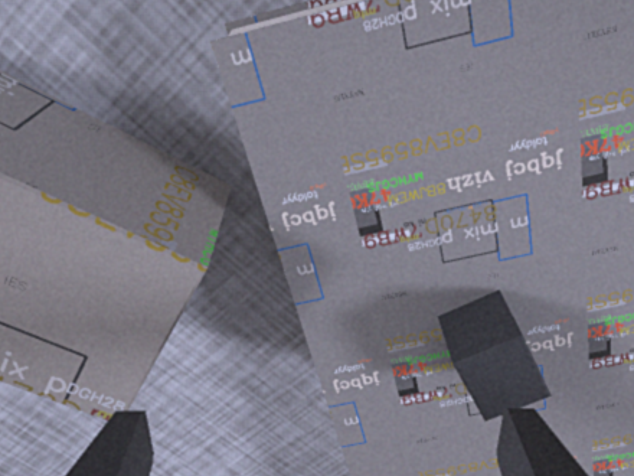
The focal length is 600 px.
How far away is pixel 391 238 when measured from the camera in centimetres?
16.7

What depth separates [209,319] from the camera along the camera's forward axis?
0.699ft

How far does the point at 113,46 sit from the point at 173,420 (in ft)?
0.46

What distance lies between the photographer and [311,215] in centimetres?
16.3

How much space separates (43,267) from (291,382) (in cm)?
11.1

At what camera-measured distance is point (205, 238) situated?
0.15 metres

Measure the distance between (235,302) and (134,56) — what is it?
0.283ft

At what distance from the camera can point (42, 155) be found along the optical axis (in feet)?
0.48

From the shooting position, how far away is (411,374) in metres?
0.19

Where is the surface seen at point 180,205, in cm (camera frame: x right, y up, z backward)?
(-3.6, 0.9, -16.2)

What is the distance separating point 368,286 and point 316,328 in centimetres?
2.1

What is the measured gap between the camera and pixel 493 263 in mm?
171

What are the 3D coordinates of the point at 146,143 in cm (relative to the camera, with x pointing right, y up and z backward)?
(-5.1, 2.8, -18.1)

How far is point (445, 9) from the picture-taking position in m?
0.14
